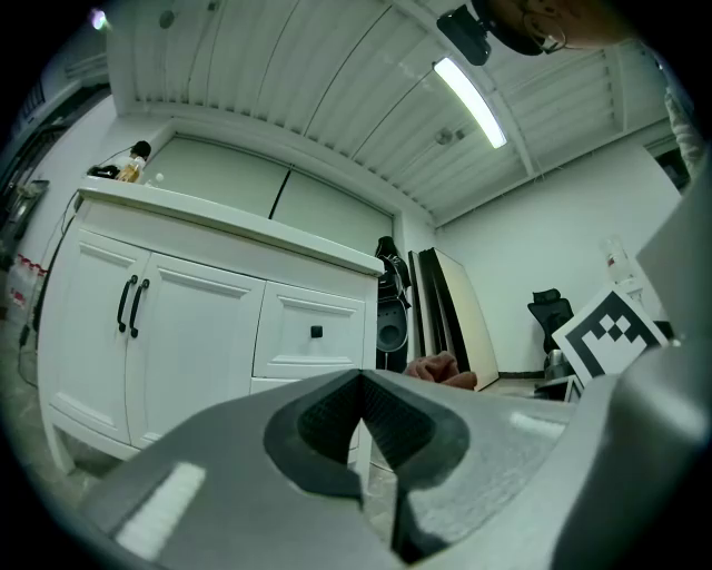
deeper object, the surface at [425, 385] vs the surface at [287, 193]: The surface at [287, 193]
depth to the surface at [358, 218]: 2.3 meters
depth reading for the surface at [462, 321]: 1.7 meters
